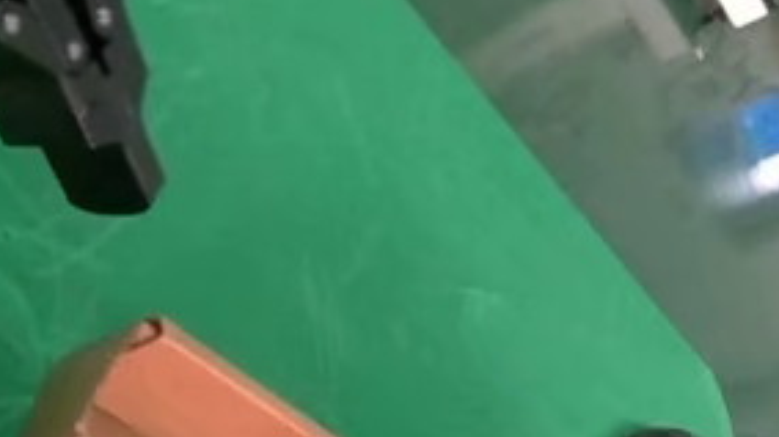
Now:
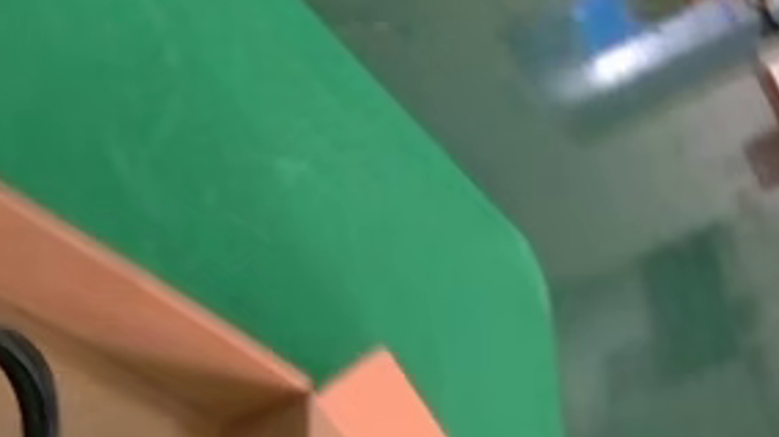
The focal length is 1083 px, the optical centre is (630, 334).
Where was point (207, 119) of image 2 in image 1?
[403, 247]
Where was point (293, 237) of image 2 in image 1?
[480, 377]
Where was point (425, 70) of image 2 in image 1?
[596, 173]
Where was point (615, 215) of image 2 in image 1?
[774, 325]
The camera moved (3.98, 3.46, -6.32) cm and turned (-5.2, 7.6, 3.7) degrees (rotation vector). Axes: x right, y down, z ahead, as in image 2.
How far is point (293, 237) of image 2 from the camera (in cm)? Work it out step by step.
Same point in image 1: (480, 377)
Lens distortion: small
Corrected for the turn = (480, 377) rotated by (5.2, -7.6, -3.7) degrees = (330, 293)
Shift in y = 293 - 237 = 56 px
Pixels from centre = 293 - 334 = -41 px
Depth = (focal length * move down - pixels from centre * move ahead) / shift = (1083 * 3.46 - (-41) * (-6.32)) / 56 = (3747.18 - 259.12) / 56 = 3488.06 / 56 = 62.3 cm
